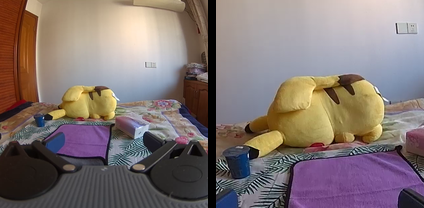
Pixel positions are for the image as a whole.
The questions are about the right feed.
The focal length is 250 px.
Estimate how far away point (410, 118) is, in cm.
95.5
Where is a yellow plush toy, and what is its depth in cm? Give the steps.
Pixel: (327, 112)
Endpoints: (310, 76), (319, 145)
Size in pixels = √((319 - 310)² + (145 - 76)²) = 70 px
Real size ≈ 22.1 cm
Depth = focal length · real size / size in pixels = 250 · 22.1 / 70 = 78.9 cm
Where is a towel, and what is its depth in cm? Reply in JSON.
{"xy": [351, 186], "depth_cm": 49.6}
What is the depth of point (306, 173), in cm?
56.9
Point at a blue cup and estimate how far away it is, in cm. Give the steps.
Pixel: (238, 162)
Endpoints: (235, 146), (237, 179)
Size in pixels = √((237 - 235)² + (179 - 146)²) = 33 px
Real size ≈ 8.0 cm
Depth = focal length · real size / size in pixels = 250 · 8.0 / 33 = 60.6 cm
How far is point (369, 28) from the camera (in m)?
1.65
